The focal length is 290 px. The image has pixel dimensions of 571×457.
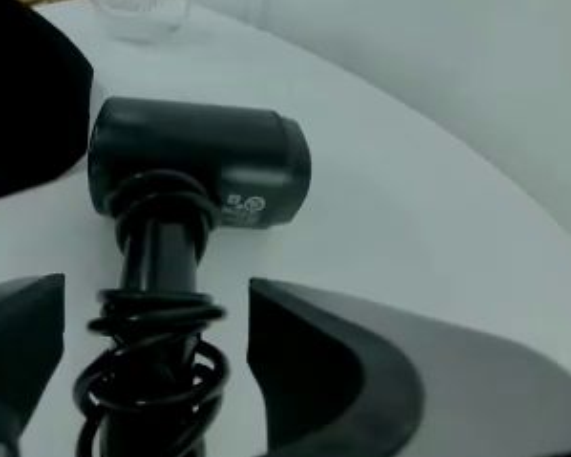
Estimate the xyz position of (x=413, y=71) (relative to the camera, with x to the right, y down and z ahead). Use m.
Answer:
(0.214, -0.219, 0.426)

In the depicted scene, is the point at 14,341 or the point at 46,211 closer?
the point at 14,341

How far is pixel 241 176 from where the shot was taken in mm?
144

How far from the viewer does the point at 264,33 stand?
1.368ft

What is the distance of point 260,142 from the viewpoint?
0.145m

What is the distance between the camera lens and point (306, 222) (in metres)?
0.221

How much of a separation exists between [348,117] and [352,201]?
12.5cm

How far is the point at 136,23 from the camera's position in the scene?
0.302 meters

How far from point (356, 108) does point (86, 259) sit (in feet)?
1.068

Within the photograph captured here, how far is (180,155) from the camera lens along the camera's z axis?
0.423 feet

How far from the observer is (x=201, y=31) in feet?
1.181

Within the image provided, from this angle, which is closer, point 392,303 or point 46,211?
point 46,211

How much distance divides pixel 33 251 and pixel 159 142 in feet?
0.347

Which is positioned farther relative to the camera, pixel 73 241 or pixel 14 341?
pixel 73 241

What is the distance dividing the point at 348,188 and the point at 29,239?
0.795ft

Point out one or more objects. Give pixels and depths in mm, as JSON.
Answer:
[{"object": "hair dryer", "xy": [201, 161], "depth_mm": 134}]

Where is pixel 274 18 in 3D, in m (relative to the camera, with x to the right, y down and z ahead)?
(0.009, -0.367, 0.446)

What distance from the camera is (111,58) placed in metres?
0.257
